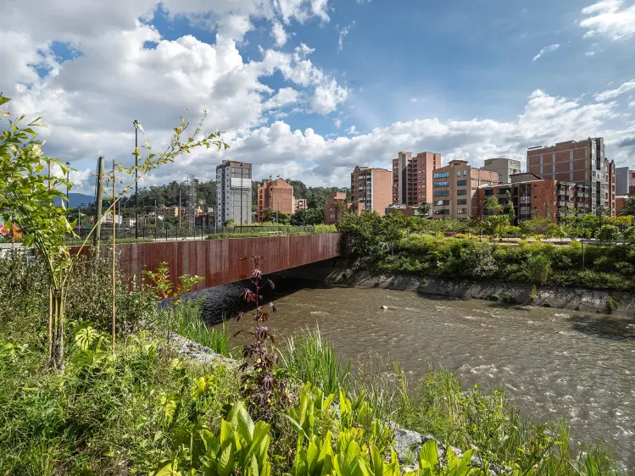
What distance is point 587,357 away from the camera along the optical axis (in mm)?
11885

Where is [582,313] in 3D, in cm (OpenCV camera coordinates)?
(1352, 389, 1845)

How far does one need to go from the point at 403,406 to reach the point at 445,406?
665mm

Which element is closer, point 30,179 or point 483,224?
point 30,179

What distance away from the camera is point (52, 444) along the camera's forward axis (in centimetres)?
281

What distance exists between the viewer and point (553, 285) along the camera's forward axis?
20906 millimetres

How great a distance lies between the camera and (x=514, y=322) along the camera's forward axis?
660 inches

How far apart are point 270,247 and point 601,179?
283 ft

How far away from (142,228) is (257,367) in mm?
11973

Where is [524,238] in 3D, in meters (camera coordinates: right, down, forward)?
(18.37, 0.06, 32.09)

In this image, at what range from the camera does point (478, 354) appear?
12.0 meters

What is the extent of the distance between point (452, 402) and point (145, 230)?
39.8 ft

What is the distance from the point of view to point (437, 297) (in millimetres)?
23200

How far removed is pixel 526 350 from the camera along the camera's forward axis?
1257cm

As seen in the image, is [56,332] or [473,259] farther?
[473,259]

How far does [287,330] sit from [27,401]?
41.0ft

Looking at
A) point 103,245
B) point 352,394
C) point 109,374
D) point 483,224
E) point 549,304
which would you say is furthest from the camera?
point 483,224

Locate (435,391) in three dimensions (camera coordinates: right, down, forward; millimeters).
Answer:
(2066, 2704, 6338)

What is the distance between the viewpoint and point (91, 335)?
4478mm

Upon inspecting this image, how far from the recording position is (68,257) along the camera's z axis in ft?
12.8

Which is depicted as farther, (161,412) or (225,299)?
(225,299)

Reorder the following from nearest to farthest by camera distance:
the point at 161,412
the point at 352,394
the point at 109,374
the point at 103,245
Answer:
the point at 161,412 → the point at 109,374 → the point at 352,394 → the point at 103,245

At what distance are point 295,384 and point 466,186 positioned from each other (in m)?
76.0
